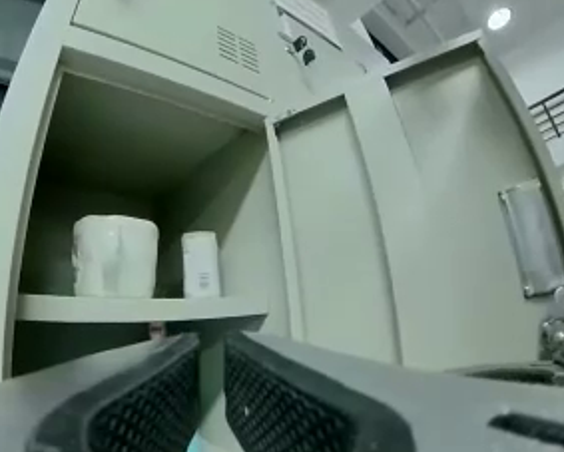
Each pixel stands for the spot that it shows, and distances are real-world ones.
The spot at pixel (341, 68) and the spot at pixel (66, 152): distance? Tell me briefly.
~56.7 cm
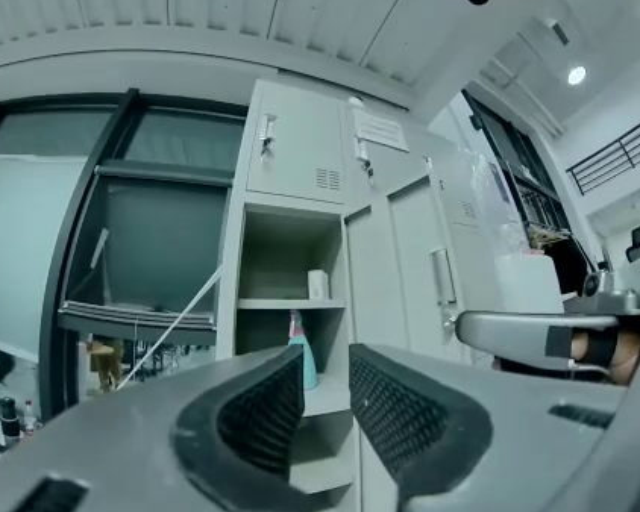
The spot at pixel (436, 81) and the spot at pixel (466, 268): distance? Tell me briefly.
~159.3 cm
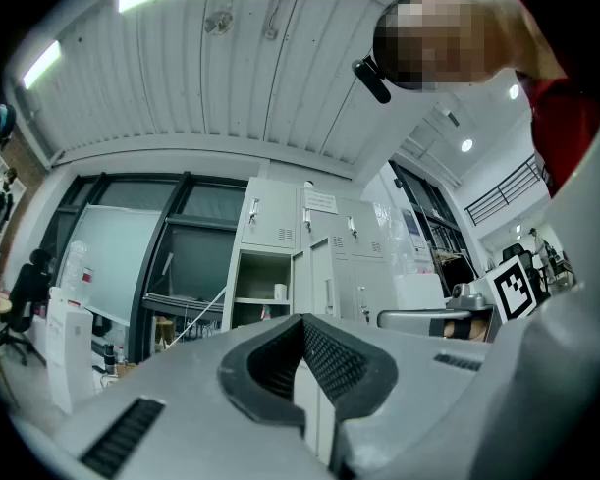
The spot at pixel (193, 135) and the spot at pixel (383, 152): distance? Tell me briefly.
~231.8 cm
